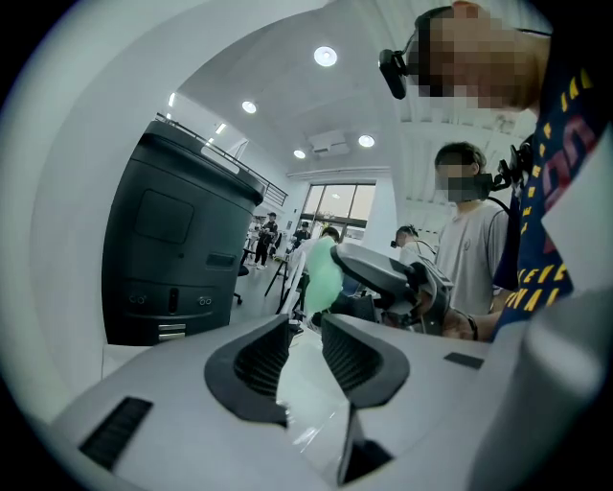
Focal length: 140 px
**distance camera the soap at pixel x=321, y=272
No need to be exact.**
12 centimeters

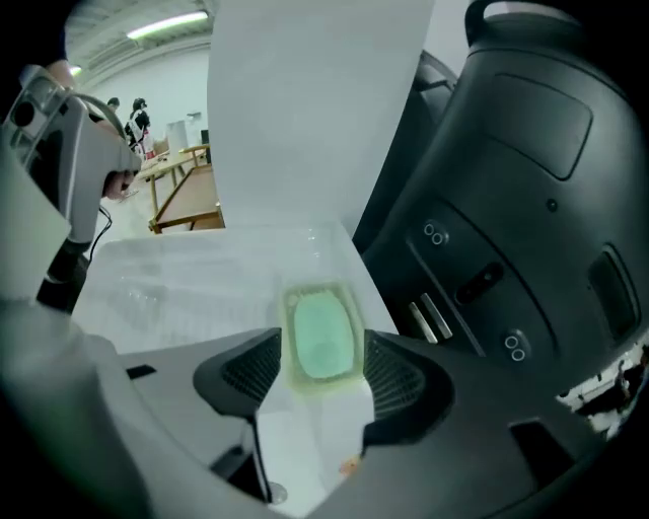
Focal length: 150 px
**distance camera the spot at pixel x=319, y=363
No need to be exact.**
13 centimeters

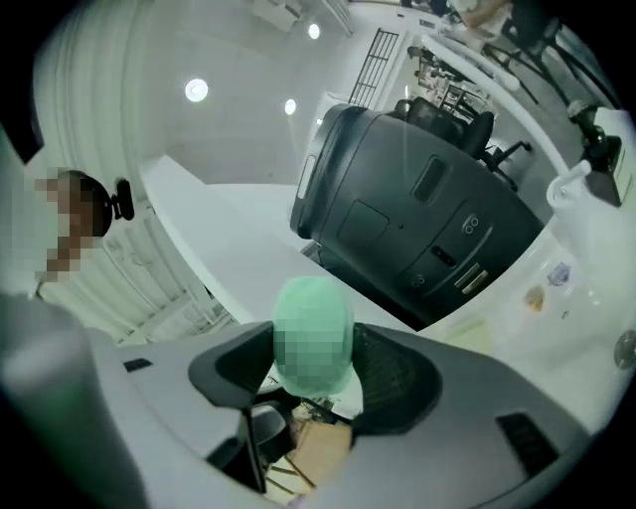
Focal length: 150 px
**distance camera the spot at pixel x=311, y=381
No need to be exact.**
8 centimeters

